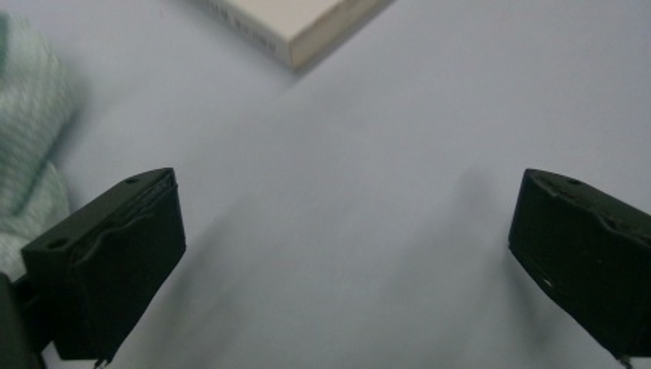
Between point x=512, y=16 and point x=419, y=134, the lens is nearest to point x=419, y=134.
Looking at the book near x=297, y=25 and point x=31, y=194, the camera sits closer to point x=31, y=194.
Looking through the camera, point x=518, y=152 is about 11.7 cm away.
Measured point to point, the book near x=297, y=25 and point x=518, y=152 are 9.2 cm apart.
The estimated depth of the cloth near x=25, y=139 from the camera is 10.9 cm.
